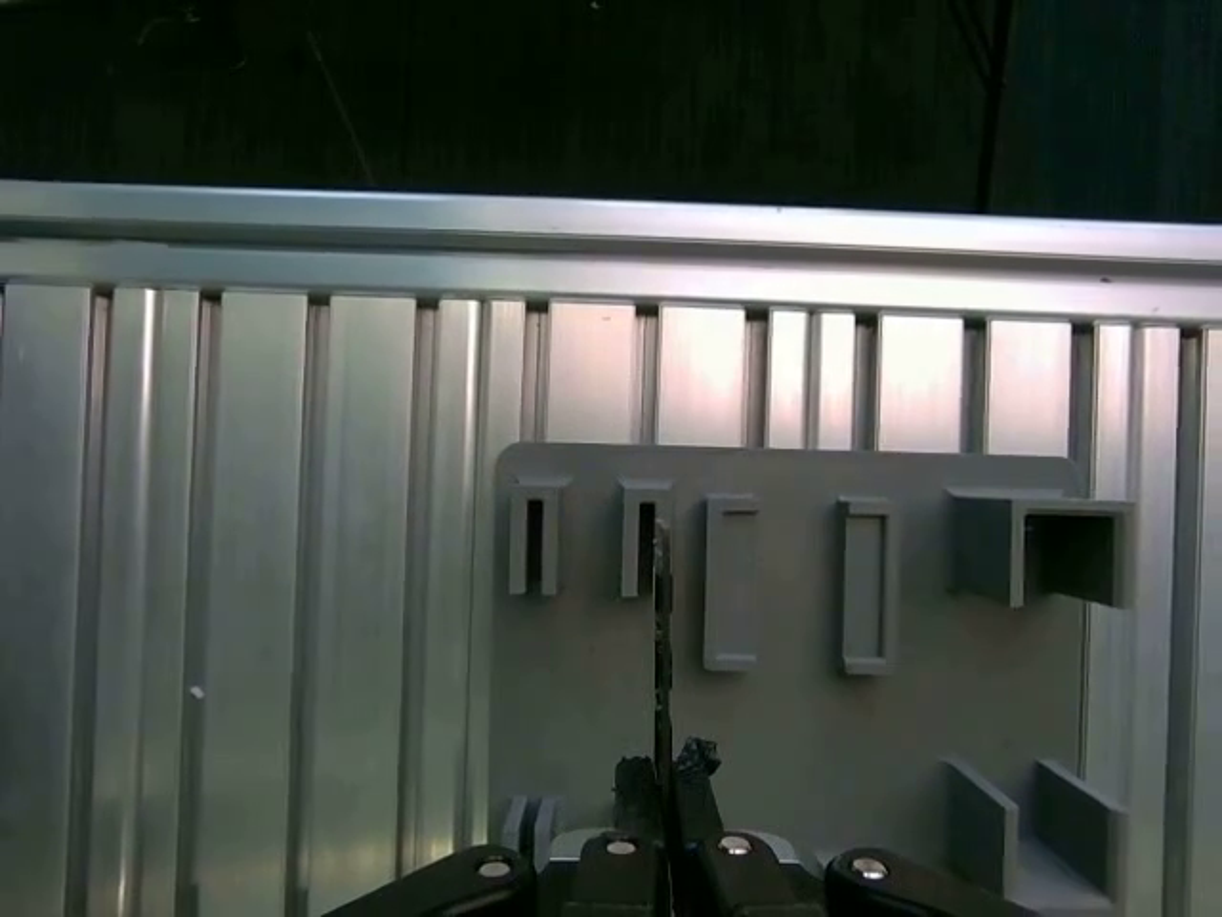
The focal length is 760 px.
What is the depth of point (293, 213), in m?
0.270
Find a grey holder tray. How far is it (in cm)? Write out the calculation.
Pixel: (881, 612)
Edge pixels: (492, 668), (1078, 686)
Size in the image = sqrt((1078 - 492)**2 + (686 - 668)**2) = 586 px
Real size ~ 20.7 cm
Depth = focal length * real size / size in the image = 760 * 20.7 / 586 = 26.8 cm
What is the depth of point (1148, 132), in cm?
107.6
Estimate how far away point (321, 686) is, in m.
0.269
